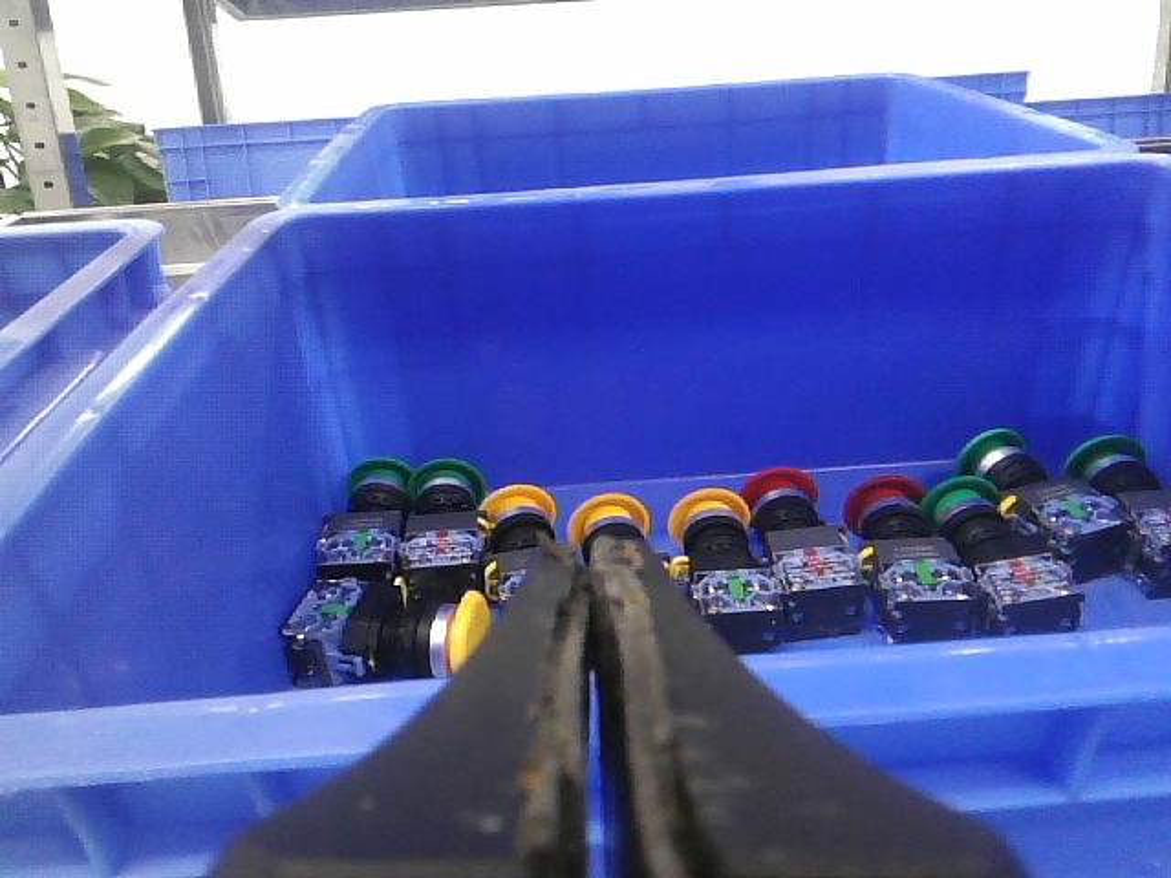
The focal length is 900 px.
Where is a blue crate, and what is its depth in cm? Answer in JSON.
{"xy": [412, 150], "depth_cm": 68.2}
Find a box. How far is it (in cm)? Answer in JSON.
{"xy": [79, 284], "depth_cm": 33.9}
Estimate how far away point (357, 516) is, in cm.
41.2
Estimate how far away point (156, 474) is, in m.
0.263
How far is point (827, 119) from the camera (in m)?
0.680
